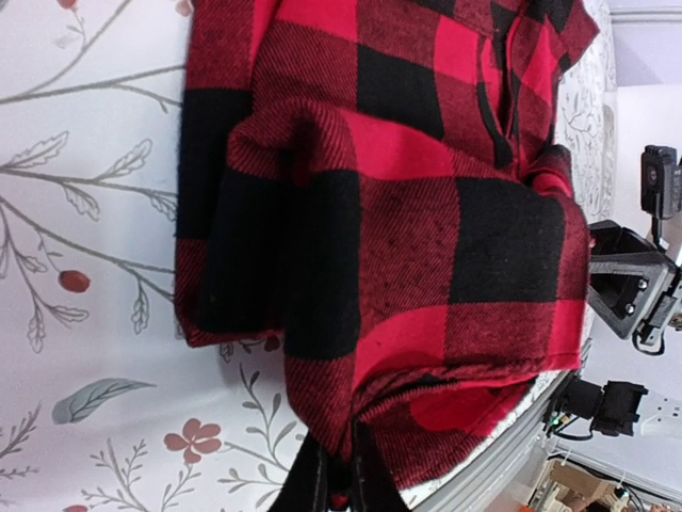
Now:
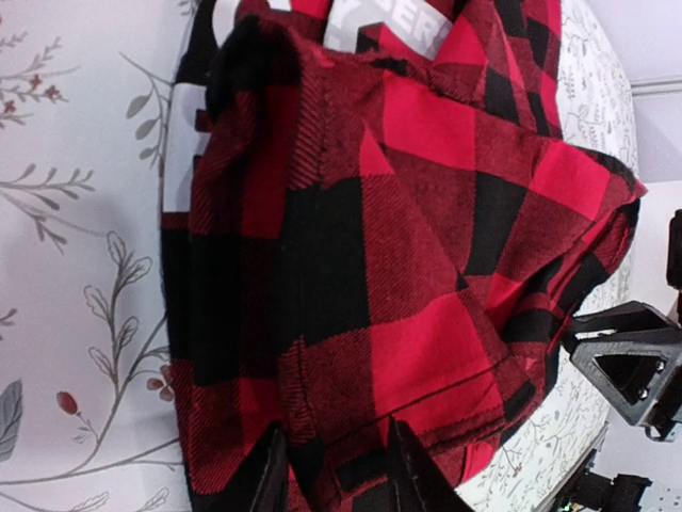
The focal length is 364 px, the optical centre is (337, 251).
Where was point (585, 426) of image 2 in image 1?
hidden
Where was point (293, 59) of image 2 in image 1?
moved
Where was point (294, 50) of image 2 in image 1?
moved
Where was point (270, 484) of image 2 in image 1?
on the gripper
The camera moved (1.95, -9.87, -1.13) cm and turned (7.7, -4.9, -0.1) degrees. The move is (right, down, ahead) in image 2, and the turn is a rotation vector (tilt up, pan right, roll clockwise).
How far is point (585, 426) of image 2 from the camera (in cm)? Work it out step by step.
Match in image 1: hidden, so can't triangulate
Depth ≈ 42.0 cm
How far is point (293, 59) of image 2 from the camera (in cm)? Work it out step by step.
Match in image 1: it moved, so can't triangulate
Depth ≈ 7.8 cm
